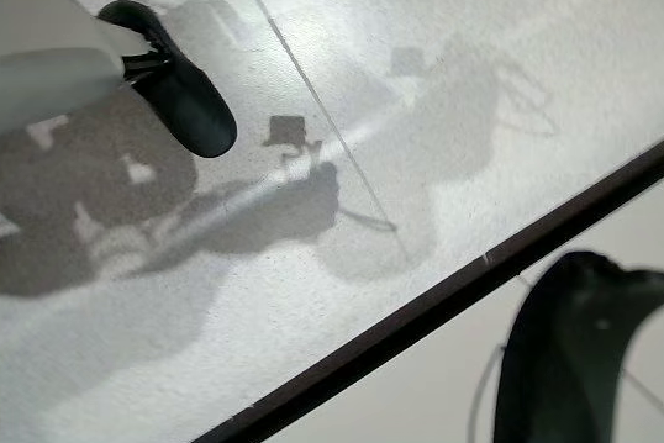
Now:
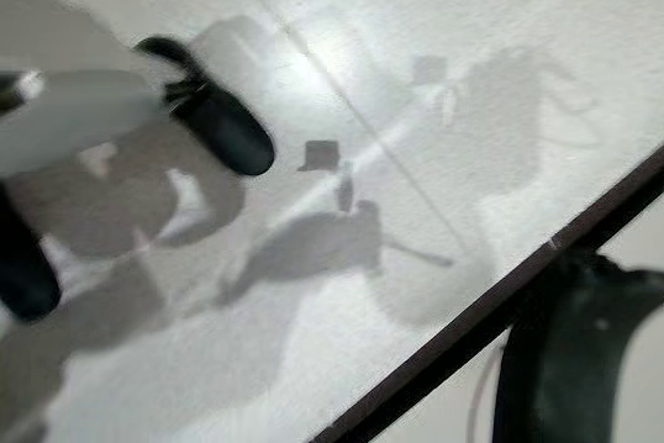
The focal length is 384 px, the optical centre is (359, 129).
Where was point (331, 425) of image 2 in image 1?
[251, 405]
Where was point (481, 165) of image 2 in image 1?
[436, 178]
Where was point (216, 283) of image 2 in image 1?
[157, 255]
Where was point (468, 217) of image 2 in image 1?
[415, 225]
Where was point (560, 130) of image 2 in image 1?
[515, 155]
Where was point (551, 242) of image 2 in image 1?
[485, 257]
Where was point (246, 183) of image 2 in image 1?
[200, 162]
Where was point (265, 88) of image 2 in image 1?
[236, 69]
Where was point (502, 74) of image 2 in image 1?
[470, 94]
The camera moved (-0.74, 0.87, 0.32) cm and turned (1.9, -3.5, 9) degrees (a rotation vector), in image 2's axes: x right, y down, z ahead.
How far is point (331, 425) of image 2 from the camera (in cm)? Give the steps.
Match in image 1: (251, 405)
Lens distortion: too large to triangulate
Estimated depth ≈ 27.3 cm
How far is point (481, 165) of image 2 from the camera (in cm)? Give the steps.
Match in image 1: (436, 178)
Lens distortion: small
Without the rotation = (436, 178) rotated by (-1.9, 3.5, -9) degrees = (469, 177)
Disparity in x = 469 - 481 = -12 px
Pixels from centre = 469 - 359 = 110 px
Depth = (focal length * move right - pixels from centre * move ahead) / disparity = (384 * (-0.74) - 110 * 0.32) / (-12) = (-284.16 - 35.2) / (-12) = -319.36 / (-12) = 26.6 cm
